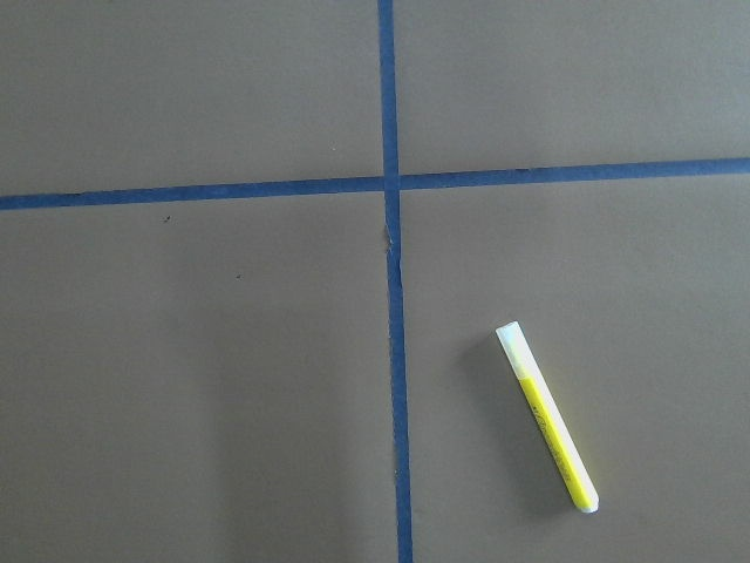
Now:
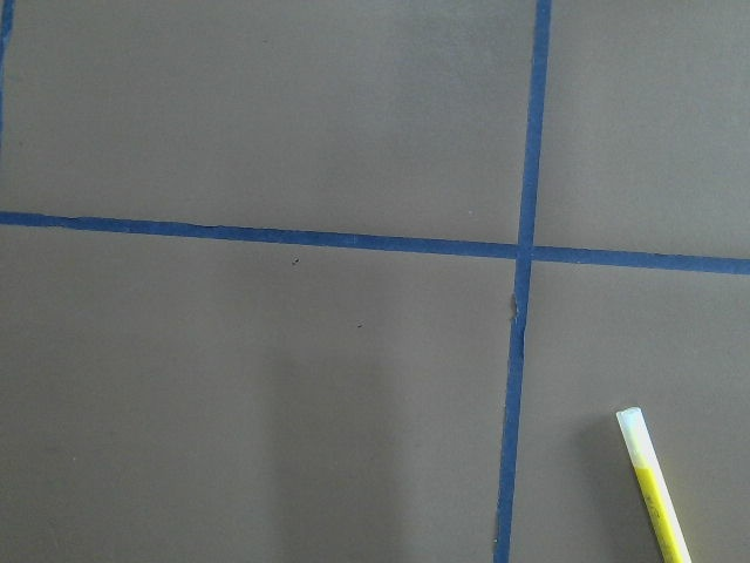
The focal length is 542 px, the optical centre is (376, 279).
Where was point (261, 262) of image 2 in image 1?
[133, 223]
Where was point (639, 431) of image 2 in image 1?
[518, 343]
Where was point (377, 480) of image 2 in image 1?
[274, 426]
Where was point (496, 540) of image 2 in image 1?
[395, 469]
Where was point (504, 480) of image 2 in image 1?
[397, 409]
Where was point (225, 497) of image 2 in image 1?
[125, 465]
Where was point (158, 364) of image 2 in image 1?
[41, 339]
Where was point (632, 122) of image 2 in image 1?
[480, 43]
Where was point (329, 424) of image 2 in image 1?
[220, 377]
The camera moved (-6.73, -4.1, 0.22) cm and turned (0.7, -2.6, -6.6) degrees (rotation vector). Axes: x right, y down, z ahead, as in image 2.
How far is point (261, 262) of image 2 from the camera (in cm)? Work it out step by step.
In image 1: (133, 223)
Lens distortion: small
With the camera's turn undone = (133, 223) rotated by (-0.7, 2.6, 6.6) degrees = (170, 205)
Shift in x = 170 − 261 = -91 px
Pixels from centre = 170 − 376 = -206 px
Depth = (focal length × move right − pixels from centre × move ahead) ÷ shift = (542 × (-6.73) − (-206) × 0.22) ÷ (-91) = (-3647.66 − (-45.32)) ÷ (-91) = -3602.34 ÷ (-91) = 39.6 cm
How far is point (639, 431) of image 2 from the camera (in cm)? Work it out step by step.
In image 1: (518, 343)
Lens distortion: small
With the camera's turn undone = (518, 343) rotated by (-0.7, 2.6, 6.6) degrees = (536, 368)
Shift in x = 536 − 639 = -103 px
Pixels from centre = 536 − 376 = 160 px
Depth = (focal length × move right − pixels from centre × move ahead) ÷ shift = (542 × (-6.73) − 160 × 0.22) ÷ (-103) = (-3647.66 − 35.2) ÷ (-103) = -3682.86 ÷ (-103) = 35.8 cm
